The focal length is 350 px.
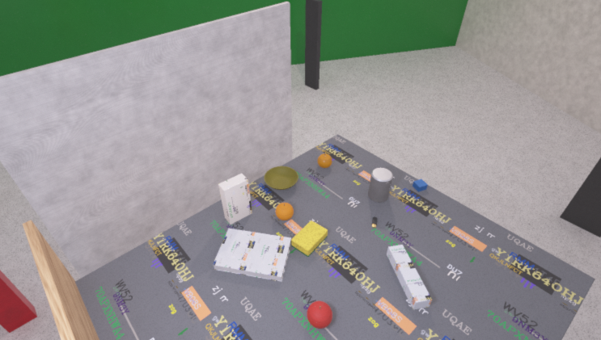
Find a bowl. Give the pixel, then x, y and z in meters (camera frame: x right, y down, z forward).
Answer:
(281,178), at (-0.077, 0.032, 1.377)

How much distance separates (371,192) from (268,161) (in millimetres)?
777

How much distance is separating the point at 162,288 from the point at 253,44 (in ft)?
3.310

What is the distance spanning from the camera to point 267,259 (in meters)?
1.063

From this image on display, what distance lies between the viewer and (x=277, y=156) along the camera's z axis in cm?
193.5

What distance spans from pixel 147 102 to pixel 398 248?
1.007 m

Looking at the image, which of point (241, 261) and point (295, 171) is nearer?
point (241, 261)

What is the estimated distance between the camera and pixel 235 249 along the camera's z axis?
108.9 centimetres

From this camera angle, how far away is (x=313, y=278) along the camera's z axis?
3.424 ft

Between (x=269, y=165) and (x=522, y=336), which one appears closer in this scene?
(x=522, y=336)

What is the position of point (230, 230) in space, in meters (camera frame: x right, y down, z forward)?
(-0.230, 0.201, 1.147)

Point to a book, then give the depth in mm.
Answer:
(253, 254), 1075 mm

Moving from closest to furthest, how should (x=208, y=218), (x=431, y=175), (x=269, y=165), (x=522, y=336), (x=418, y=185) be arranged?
(x=522, y=336), (x=208, y=218), (x=418, y=185), (x=269, y=165), (x=431, y=175)

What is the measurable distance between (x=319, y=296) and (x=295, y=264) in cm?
12.5

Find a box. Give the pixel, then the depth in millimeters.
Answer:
(235,198), 1144 millimeters

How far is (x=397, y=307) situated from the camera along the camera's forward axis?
0.979 metres

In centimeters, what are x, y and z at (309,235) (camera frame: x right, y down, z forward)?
(2.8, 20.9, 112.3)

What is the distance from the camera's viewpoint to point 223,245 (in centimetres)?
110.2

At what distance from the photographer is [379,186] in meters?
1.229

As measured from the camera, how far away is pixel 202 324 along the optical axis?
3.062ft
